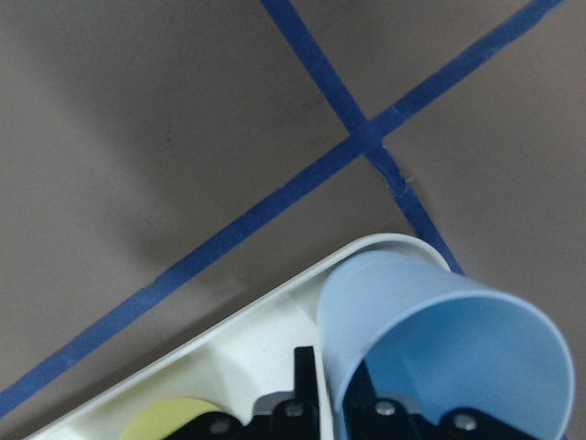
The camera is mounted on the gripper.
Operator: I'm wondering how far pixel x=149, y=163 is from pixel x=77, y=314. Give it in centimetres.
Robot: Around 8.2 cm.
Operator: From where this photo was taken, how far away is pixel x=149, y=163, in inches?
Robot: 7.6 in.
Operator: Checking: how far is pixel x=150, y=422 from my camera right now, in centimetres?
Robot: Roughly 21.5 cm.
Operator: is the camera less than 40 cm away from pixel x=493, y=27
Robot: Yes.
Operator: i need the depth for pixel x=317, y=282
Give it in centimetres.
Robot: About 21.7 cm.
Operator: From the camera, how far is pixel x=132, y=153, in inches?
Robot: 7.5 in.
